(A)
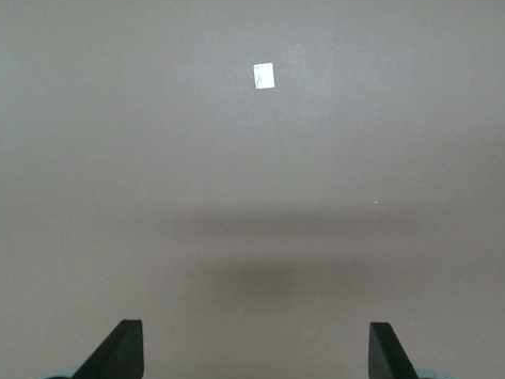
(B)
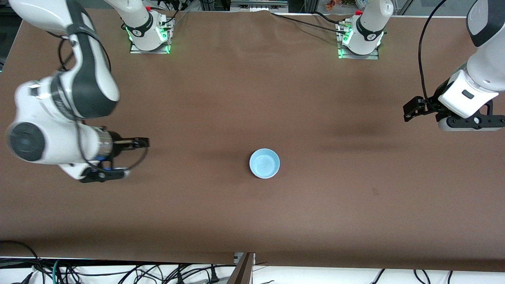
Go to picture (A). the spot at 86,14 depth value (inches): 21.1
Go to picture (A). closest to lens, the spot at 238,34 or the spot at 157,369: spot at 238,34
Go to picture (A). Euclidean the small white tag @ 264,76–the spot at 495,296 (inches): 16.7
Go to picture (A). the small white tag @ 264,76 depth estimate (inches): 20.6
